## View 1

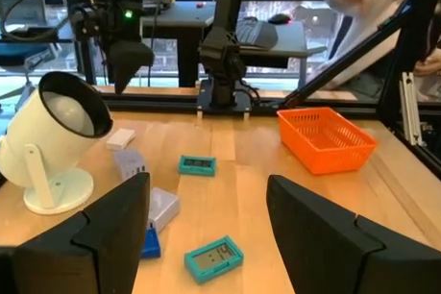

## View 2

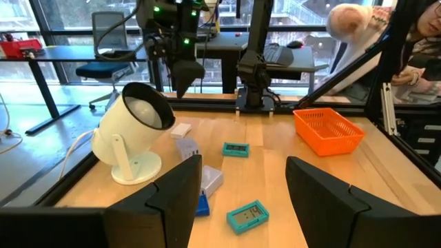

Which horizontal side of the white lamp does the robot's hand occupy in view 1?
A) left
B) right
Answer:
B
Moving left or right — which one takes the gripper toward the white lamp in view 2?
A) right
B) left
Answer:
B
